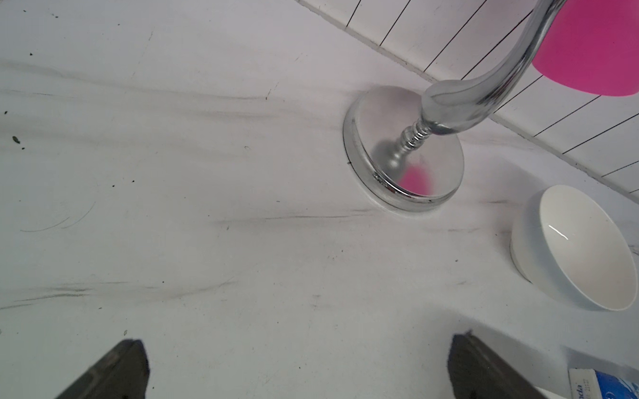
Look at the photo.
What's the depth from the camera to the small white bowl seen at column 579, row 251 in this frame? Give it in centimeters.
Approximately 40.0 cm.
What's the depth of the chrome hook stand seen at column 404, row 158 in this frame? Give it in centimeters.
Approximately 35.4 cm.
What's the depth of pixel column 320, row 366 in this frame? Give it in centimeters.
Approximately 26.4 cm.
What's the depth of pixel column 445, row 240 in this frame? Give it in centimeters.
Approximately 36.4 cm.
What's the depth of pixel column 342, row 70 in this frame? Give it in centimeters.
Approximately 39.7 cm.
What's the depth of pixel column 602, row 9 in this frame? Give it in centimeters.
Approximately 24.3 cm.
